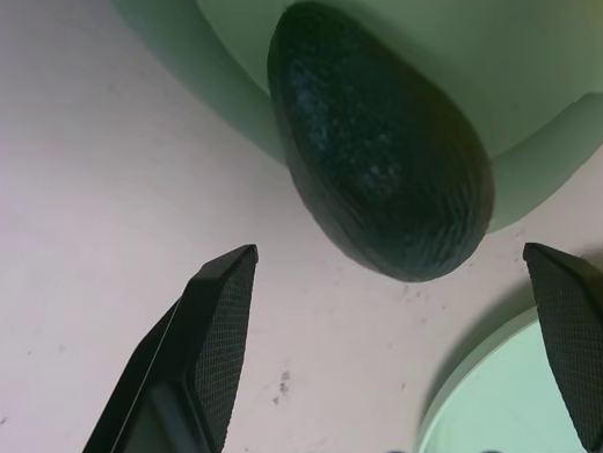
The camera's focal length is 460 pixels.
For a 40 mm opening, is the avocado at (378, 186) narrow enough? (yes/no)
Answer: No
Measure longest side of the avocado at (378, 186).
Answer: Around 9.6 cm long.
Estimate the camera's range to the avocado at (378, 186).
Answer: 13.6 cm.
